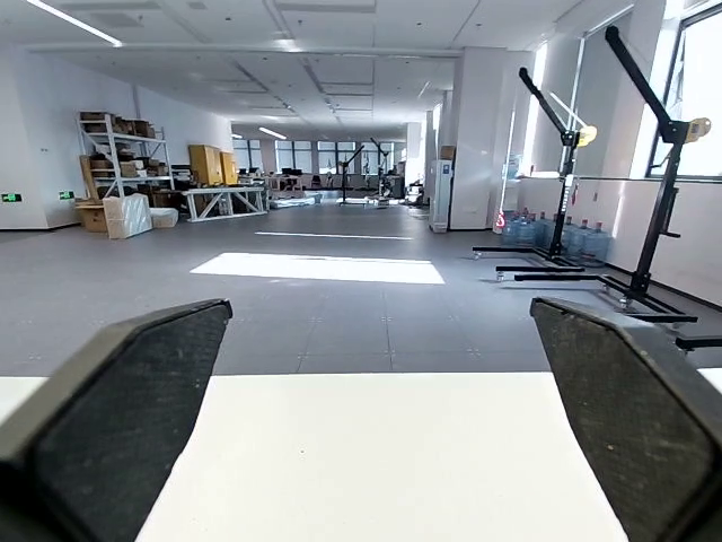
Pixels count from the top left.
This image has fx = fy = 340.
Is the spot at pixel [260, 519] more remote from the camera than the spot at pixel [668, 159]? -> Nope
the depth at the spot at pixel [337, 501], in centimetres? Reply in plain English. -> The spot at pixel [337, 501] sits about 26.8 cm away.
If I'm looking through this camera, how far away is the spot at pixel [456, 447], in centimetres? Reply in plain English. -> 32.1 cm.
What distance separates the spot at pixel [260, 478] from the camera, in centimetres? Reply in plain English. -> Depth: 28.8 cm.
